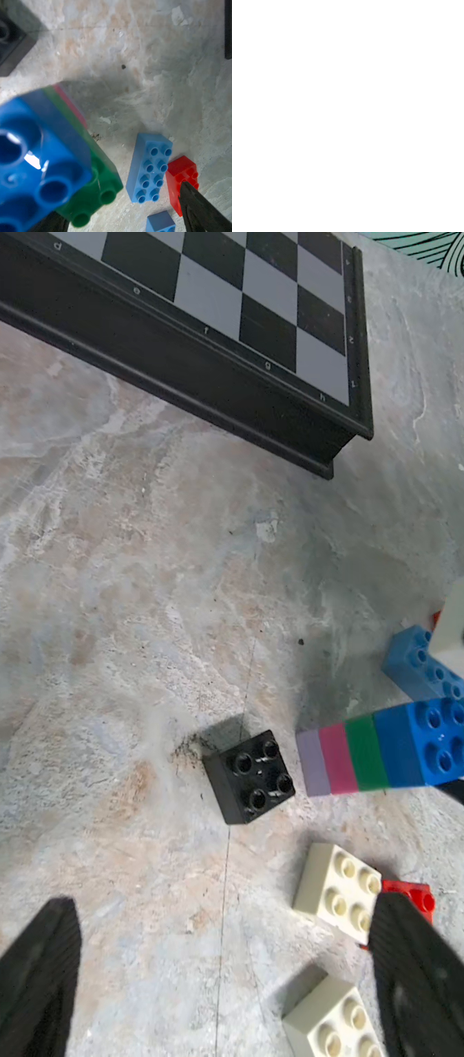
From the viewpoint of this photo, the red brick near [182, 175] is 14 cm away.
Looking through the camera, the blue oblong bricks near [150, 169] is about 12 cm away.
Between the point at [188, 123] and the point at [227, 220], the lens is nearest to the point at [227, 220].
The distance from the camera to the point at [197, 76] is 14 cm.
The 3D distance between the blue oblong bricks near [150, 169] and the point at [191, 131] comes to 7 cm.
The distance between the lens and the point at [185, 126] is 15 cm.
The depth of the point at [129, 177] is 14 cm.
